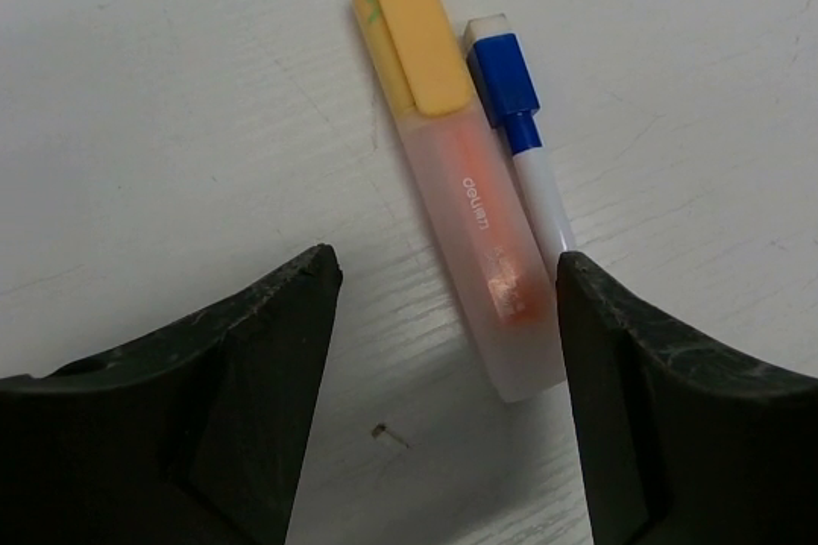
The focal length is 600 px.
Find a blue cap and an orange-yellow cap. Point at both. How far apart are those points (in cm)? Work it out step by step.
Blue cap: pixel (495, 58), depth: about 16.3 cm
Orange-yellow cap: pixel (401, 12), depth: about 15.7 cm
Difference in the image plane: about 2.7 cm
Depth difference = 16.3 - 15.7 = 0.6 cm
Distance = sqrt(difference in the image plane^2 + depth difference^2) = sqrt(2.7^2 + 0.6^2) = 2.8 cm
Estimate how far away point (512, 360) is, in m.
0.148
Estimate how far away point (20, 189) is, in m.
0.143
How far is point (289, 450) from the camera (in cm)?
11.5
